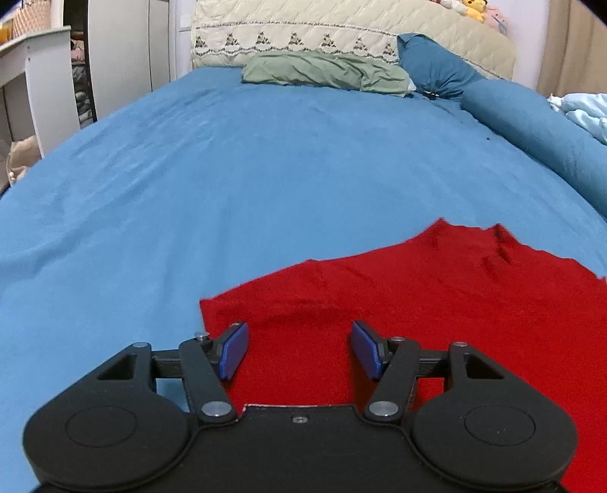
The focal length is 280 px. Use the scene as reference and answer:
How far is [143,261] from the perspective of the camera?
18.7 cm

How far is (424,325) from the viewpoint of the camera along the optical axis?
0.161m

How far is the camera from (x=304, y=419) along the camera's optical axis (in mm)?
58

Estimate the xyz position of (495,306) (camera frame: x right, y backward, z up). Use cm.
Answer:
(15.1, -17.4, -3.4)

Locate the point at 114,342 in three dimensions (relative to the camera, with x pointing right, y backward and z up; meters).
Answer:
(-0.110, -0.137, -0.048)

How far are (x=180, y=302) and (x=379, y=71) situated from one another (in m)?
1.038

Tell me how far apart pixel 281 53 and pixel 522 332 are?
112.6 centimetres

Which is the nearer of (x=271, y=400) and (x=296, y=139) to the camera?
(x=271, y=400)

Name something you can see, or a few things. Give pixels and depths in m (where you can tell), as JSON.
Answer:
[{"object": "small red knit sweater", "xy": [417, 299], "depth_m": 0.176}, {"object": "white desk", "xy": [33, 76]}, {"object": "dark blue pillow", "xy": [436, 65], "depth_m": 0.898}, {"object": "blue bedsheet", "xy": [227, 170], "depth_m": 0.301}, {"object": "quilted headboard", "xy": [304, 33], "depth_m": 0.986}, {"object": "green pillow", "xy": [326, 73], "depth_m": 0.820}]

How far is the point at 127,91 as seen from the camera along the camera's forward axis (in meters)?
0.847

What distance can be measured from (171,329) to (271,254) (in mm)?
90

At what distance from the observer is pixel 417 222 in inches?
10.05

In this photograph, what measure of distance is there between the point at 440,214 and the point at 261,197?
189mm

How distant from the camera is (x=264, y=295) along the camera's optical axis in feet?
0.544

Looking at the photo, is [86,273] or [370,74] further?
[370,74]

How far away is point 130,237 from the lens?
0.673 ft

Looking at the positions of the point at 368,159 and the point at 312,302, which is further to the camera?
the point at 368,159

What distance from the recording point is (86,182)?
0.269 meters
